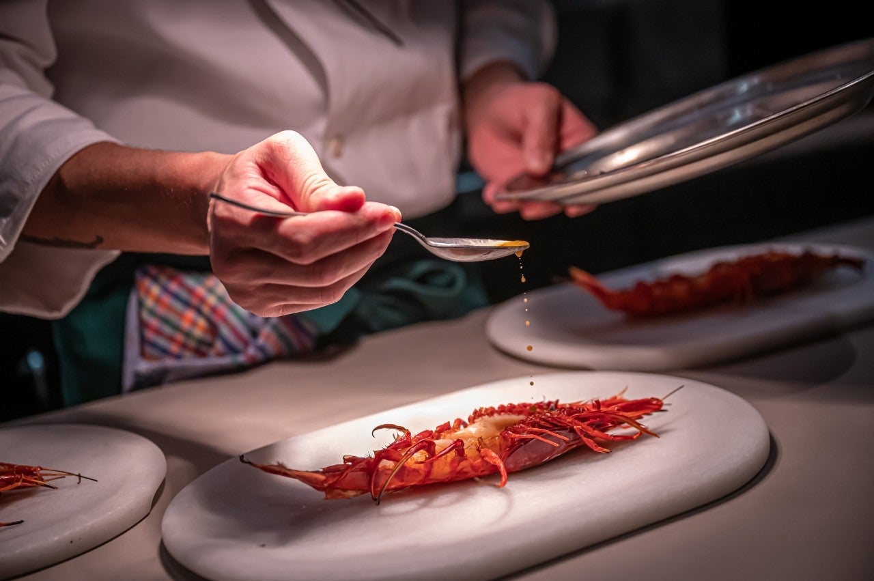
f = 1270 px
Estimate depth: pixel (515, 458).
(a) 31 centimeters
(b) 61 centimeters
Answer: b
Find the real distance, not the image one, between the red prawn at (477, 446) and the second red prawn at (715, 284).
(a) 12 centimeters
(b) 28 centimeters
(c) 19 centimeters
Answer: b
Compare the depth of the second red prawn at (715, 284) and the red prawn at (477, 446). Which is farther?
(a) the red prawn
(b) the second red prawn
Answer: b
